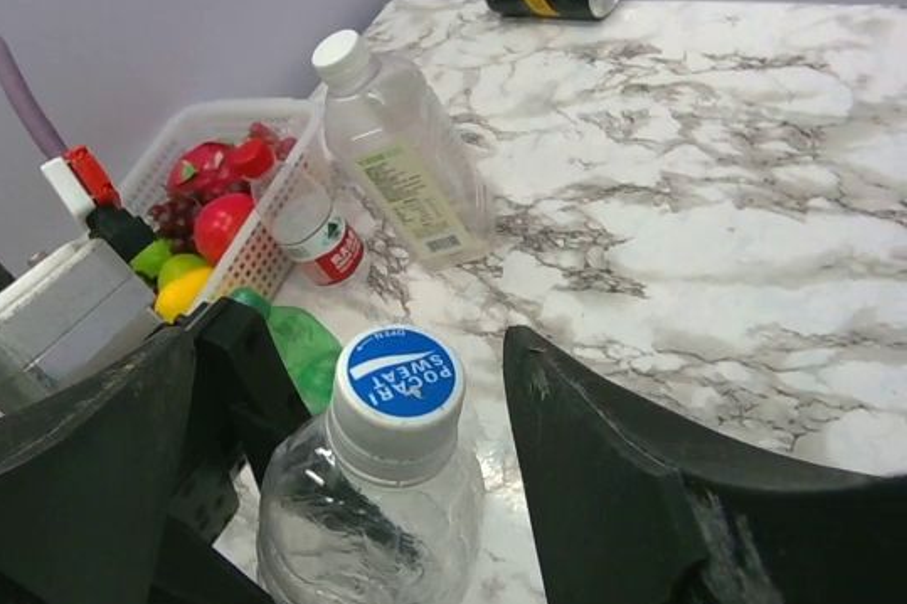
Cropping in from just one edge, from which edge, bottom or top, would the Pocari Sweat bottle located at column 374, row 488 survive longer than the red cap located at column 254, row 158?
top
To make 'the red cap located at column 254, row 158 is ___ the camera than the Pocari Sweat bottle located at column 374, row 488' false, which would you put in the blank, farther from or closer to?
closer to
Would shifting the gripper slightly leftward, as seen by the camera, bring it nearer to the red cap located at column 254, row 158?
yes
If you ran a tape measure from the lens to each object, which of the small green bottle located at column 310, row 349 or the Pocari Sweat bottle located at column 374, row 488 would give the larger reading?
the small green bottle
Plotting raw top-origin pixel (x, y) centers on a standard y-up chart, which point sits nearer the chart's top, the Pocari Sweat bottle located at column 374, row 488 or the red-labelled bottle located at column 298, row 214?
the Pocari Sweat bottle
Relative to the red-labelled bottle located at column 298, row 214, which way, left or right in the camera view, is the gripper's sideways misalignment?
right
